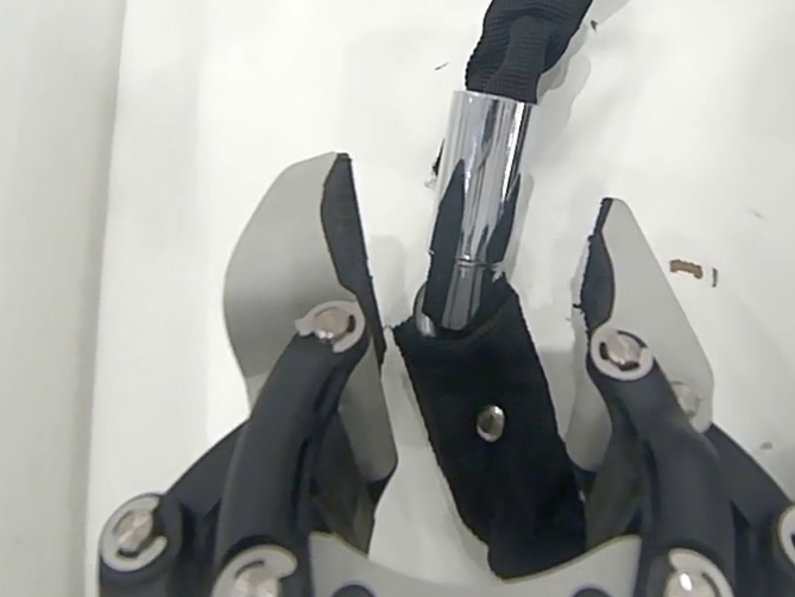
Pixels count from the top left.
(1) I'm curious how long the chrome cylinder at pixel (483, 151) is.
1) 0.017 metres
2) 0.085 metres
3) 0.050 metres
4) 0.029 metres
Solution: 3
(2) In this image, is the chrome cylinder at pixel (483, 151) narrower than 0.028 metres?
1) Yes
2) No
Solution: 1
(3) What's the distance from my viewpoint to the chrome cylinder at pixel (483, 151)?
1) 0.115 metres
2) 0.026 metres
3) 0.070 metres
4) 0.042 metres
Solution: 1
